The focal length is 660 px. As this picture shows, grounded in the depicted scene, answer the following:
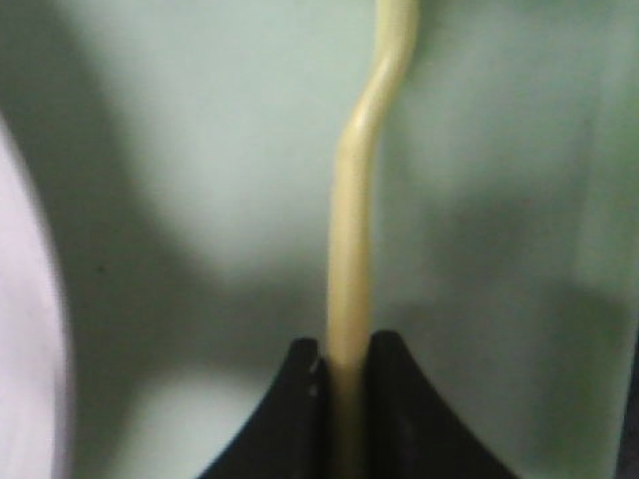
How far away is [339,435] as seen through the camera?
102 mm

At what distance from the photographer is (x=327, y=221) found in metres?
0.132

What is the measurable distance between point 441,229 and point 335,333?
0.037m

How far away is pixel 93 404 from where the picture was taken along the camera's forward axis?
0.466 feet

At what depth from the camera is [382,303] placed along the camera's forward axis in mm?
134

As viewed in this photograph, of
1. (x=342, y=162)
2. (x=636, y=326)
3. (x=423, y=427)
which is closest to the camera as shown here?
(x=423, y=427)

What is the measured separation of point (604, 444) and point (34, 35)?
139mm

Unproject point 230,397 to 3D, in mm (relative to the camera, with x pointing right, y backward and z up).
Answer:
(-18, -139, -32)

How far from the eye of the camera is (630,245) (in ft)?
0.409

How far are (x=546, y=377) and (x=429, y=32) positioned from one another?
72mm

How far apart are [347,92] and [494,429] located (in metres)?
0.074

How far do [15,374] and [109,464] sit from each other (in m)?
0.030

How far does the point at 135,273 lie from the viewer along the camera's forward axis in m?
0.137

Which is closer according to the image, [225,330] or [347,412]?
[347,412]

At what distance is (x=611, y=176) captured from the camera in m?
0.124

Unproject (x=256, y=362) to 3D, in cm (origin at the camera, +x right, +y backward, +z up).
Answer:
(-1.3, -13.8, -2.5)

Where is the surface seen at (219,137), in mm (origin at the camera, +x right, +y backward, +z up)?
(-20, -131, 20)

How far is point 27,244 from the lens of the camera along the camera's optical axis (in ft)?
0.365

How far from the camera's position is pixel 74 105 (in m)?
0.132

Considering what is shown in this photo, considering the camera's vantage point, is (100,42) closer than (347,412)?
No

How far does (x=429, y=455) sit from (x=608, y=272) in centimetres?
6.9

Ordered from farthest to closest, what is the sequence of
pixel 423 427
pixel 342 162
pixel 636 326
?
pixel 636 326
pixel 342 162
pixel 423 427
